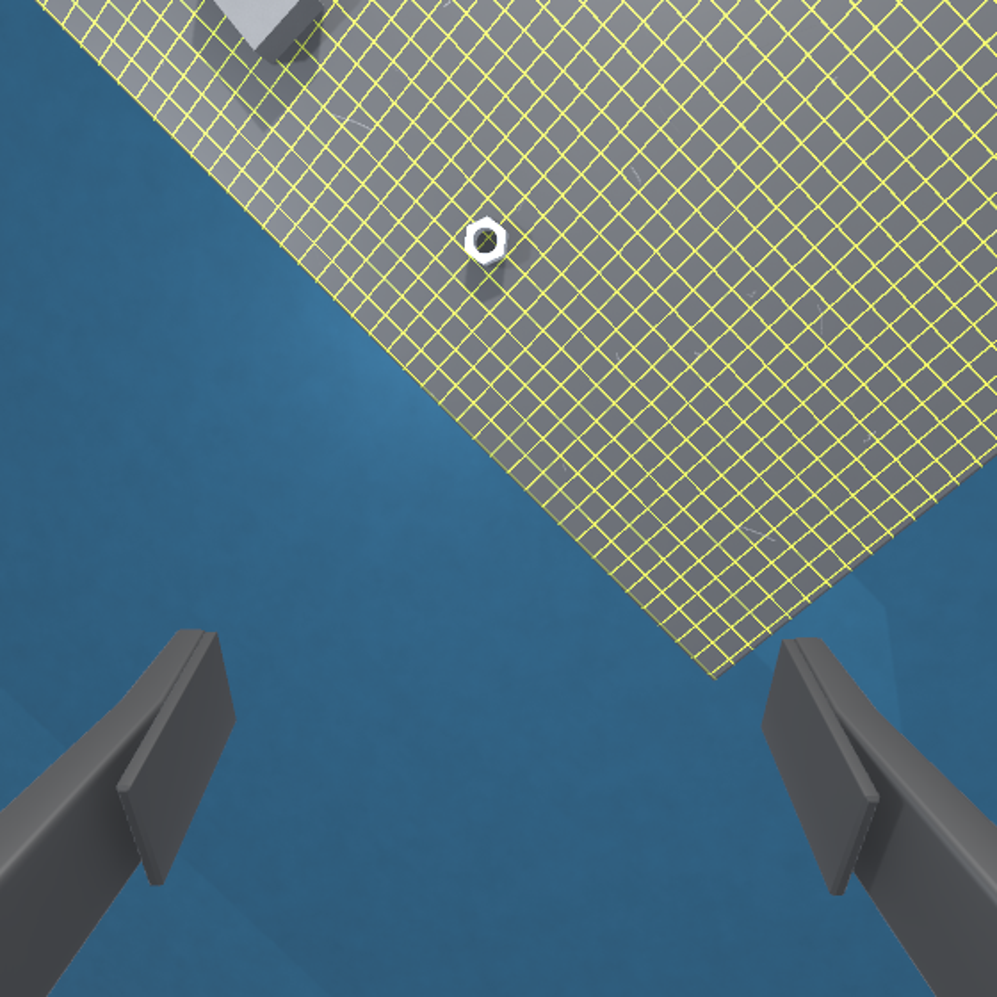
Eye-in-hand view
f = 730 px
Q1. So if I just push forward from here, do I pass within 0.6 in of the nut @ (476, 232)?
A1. no

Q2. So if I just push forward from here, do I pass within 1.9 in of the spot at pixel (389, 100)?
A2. no

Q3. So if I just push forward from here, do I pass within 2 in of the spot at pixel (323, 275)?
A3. no

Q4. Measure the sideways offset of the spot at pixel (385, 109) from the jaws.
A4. 5.8 cm to the left

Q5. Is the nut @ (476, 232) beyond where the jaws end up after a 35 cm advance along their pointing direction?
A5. no

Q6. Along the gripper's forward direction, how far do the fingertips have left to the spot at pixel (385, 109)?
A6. 31.1 cm

